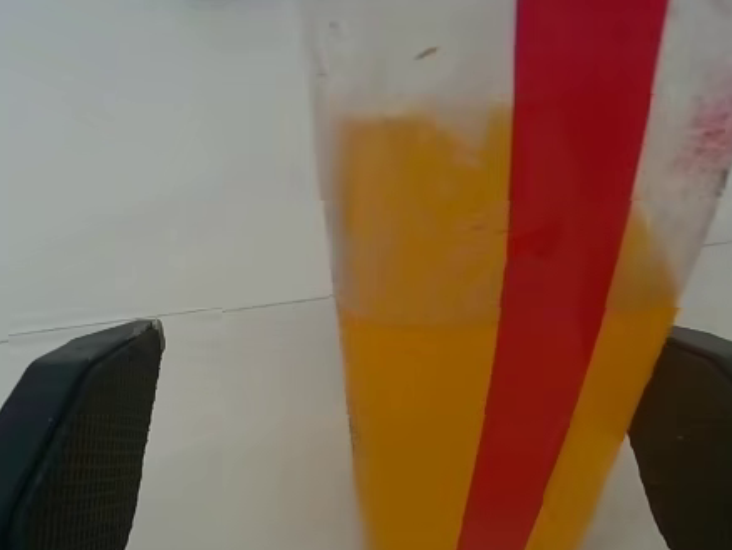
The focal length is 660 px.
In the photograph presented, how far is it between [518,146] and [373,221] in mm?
16

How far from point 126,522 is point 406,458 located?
3.7cm

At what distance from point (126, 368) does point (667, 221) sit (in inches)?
2.56

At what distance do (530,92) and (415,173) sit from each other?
1.2 cm

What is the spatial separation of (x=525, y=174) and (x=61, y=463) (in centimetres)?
5.3

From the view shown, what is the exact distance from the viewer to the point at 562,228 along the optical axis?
0.07 metres

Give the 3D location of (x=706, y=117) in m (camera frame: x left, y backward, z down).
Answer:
(-0.032, -0.063, -0.015)

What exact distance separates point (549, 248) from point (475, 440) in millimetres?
27

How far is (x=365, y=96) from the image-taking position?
61 mm

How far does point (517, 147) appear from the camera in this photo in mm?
61

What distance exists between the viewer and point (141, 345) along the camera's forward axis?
0.292 ft

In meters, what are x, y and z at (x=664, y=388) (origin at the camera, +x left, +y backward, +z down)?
(-0.039, -0.087, 0.015)

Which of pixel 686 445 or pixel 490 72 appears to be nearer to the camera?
pixel 490 72

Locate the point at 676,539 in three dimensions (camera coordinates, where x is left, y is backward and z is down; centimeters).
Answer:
(-3.9, -8.4, 3.3)

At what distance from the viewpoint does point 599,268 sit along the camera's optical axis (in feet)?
0.22

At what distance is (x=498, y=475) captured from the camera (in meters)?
0.08

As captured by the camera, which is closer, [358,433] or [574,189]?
[574,189]

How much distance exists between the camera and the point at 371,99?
0.199 ft

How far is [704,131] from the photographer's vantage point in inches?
2.51

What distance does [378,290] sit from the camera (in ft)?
0.22
